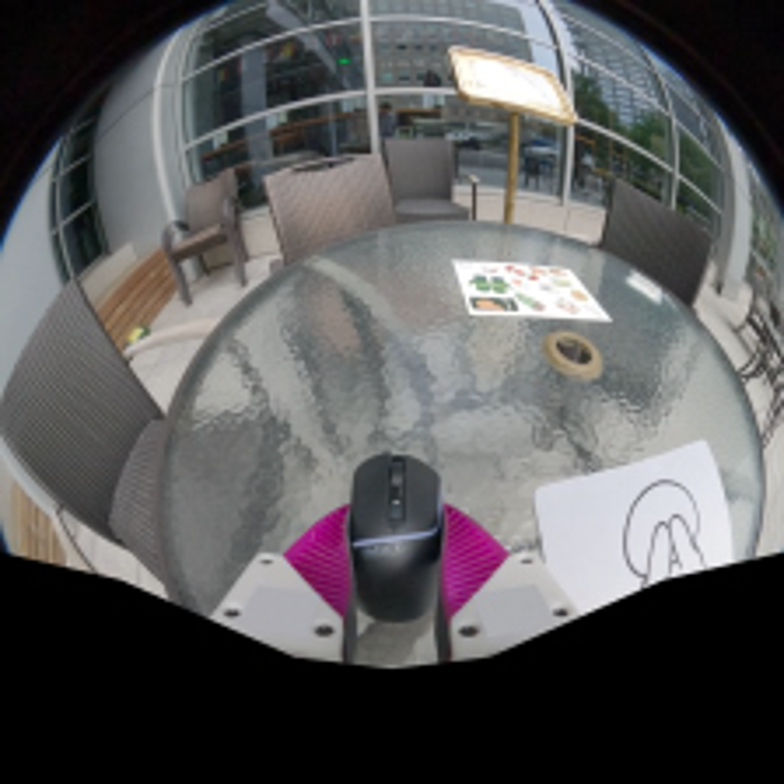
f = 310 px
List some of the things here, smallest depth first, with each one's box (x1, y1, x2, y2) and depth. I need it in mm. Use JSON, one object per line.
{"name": "tape roll", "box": [542, 332, 602, 382], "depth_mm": 298}
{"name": "sticker sheet", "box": [455, 259, 612, 322], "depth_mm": 393}
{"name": "brown wicker chair", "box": [266, 154, 396, 262], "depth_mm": 989}
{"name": "brown wicker chair", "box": [385, 140, 480, 224], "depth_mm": 1873}
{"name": "brown wicker chair", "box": [161, 168, 248, 304], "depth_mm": 1959}

